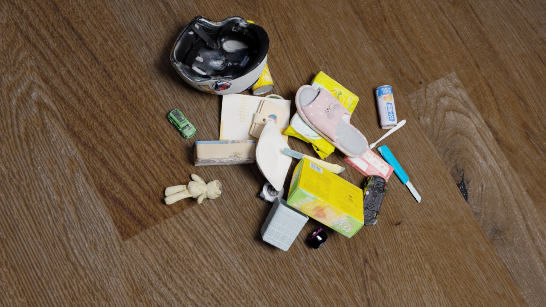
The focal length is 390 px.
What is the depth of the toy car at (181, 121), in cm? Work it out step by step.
Edge pixels: (170, 111), (192, 136)
True size: about 9.4 cm
Size in pixels = sqrt((192 - 170)^2 + (136 - 111)^2) = 33 px
Distance = focal length * true size / size in pixels = 390 * 9.4 / 33 = 111.1 cm
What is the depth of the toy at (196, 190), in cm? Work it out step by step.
Edge pixels: (164, 192), (223, 190)
True size: about 15.7 cm
Size in pixels = sqrt((223 - 164)^2 + (192 - 190)^2) = 59 px
Distance = focal length * true size / size in pixels = 390 * 15.7 / 59 = 103.8 cm
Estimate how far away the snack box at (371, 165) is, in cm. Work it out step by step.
Edge pixels: (343, 158), (393, 171)
True size: about 16.1 cm
Size in pixels = sqrt((393 - 343)^2 + (171 - 158)^2) = 52 px
Distance = focal length * true size / size in pixels = 390 * 16.1 / 52 = 120.8 cm
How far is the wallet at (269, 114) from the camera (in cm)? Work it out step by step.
Edge pixels: (268, 100), (256, 138)
True size: about 11.6 cm
Size in pixels = sqrt((268 - 256)^2 + (138 - 100)^2) = 40 px
Distance = focal length * true size / size in pixels = 390 * 11.6 / 40 = 113.1 cm
